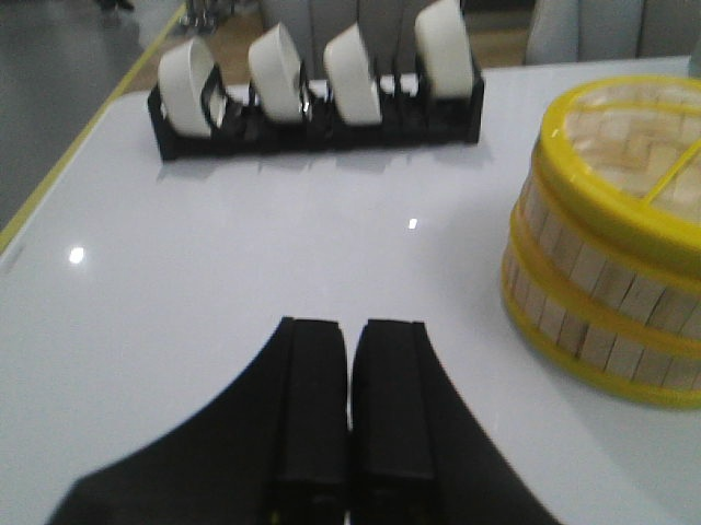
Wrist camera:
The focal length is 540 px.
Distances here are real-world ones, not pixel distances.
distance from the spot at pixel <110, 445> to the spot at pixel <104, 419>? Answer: 2.4 centimetres
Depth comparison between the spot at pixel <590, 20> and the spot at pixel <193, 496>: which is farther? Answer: the spot at pixel <590, 20>
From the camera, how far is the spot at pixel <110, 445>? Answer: 36.5 centimetres
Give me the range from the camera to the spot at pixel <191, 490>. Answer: 6.4 centimetres
